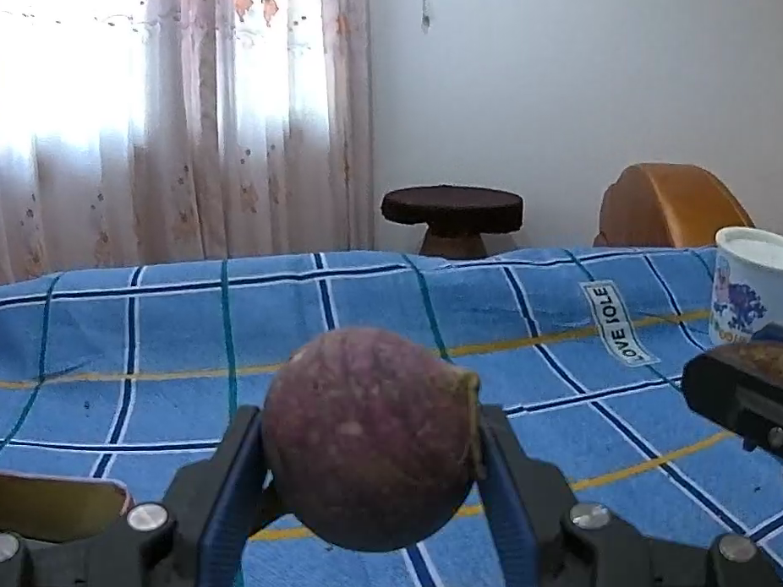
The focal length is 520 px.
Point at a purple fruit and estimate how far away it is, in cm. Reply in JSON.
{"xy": [367, 424], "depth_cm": 9.2}
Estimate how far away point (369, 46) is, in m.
2.459
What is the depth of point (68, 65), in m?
0.987
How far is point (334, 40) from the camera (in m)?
2.086
